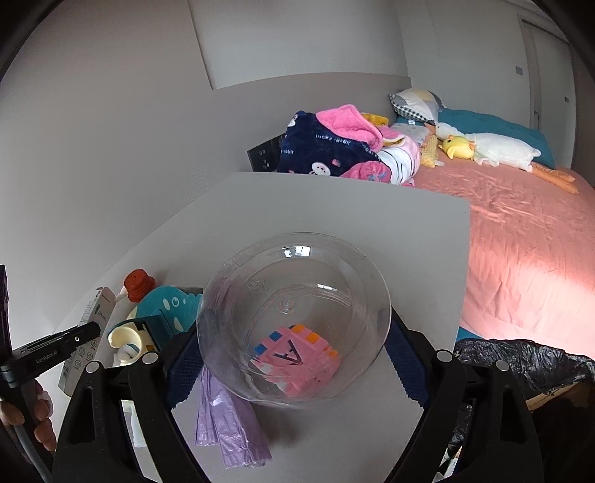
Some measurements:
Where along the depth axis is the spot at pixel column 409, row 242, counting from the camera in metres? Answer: 0.224
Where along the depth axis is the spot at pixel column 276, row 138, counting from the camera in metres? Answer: 0.580
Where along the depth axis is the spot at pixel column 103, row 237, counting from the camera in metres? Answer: 0.305
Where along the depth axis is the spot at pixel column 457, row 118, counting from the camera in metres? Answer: 1.133
